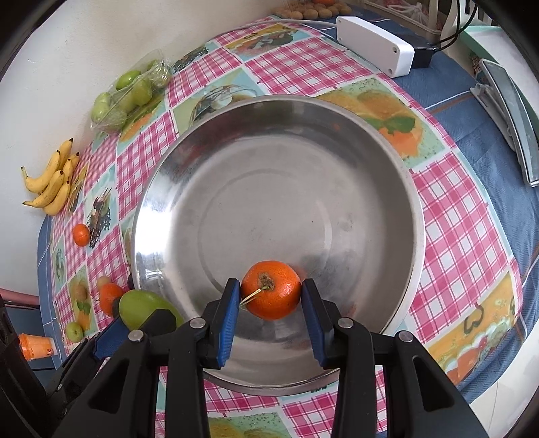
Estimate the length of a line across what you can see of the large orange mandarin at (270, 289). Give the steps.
Real span: about 3.6 cm
Opposite edges: (270, 260), (270, 320)
Span in pixels = 320 - 260 = 60 px
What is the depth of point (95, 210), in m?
0.257
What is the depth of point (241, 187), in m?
0.180
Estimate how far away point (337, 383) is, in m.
0.122
